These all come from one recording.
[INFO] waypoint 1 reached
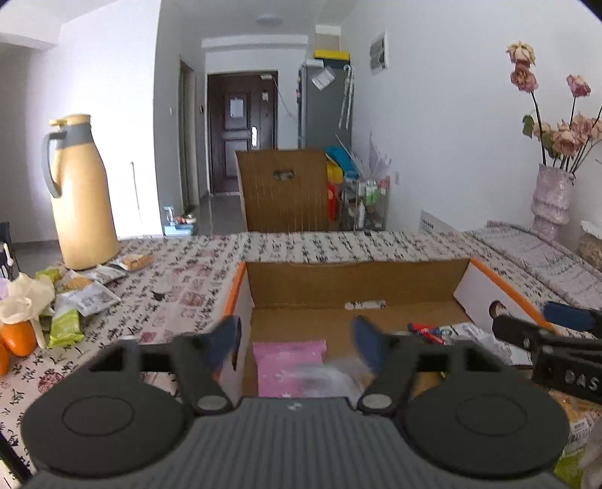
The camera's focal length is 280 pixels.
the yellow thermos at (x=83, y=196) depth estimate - 16.5 inches.
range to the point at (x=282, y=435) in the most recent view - 1.9 inches.
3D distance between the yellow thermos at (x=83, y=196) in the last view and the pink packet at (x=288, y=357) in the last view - 18.9 inches.
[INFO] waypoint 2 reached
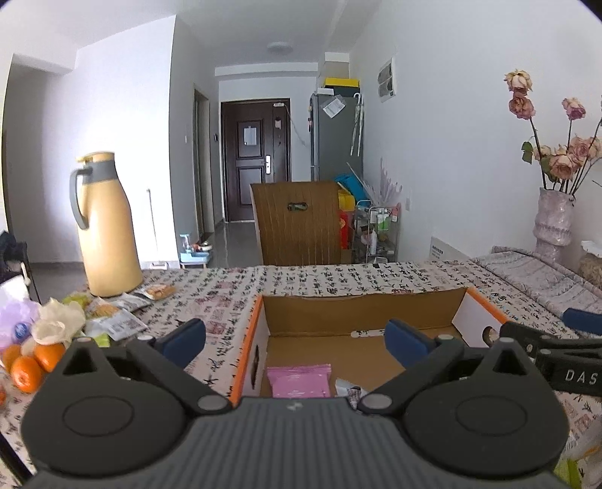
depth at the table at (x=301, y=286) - 23.2 inches.
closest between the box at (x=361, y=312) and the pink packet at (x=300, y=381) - The pink packet.
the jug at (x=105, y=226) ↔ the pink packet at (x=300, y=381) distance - 19.1 inches.
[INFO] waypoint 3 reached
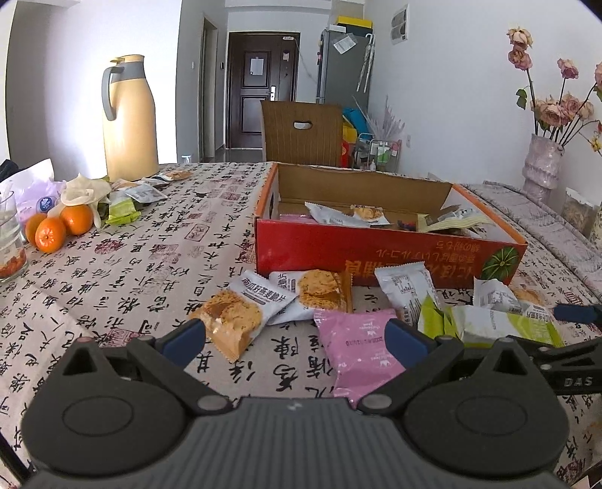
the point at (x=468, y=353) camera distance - 3.1 inches.
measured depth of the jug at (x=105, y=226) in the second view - 19.1 inches.
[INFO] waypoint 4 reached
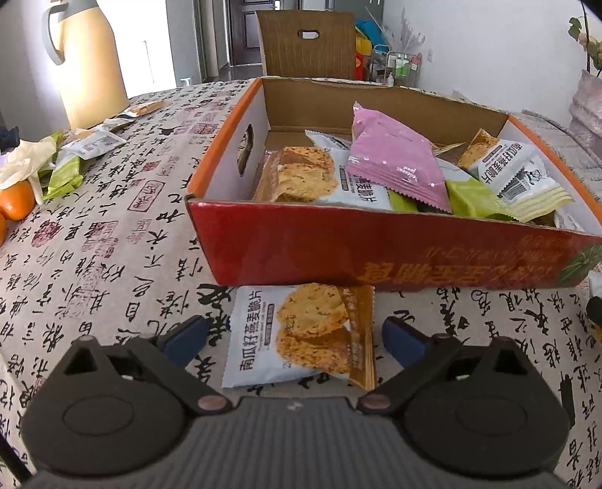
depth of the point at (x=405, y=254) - 5.5 inches.
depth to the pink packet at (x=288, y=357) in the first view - 10.1 inches.
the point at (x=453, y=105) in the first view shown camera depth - 42.9 inches.
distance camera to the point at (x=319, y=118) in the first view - 108.9 inches.
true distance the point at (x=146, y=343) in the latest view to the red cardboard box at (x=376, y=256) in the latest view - 4.4 inches.
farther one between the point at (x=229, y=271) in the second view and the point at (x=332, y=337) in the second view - The point at (x=229, y=271) in the second view.
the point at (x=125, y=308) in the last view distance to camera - 6.3 inches.
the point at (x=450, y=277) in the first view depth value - 14.4 inches.
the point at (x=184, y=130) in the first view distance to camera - 129.8 inches.
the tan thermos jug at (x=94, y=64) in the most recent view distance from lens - 12.7 inches.
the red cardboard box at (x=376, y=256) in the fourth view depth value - 5.5 inches.
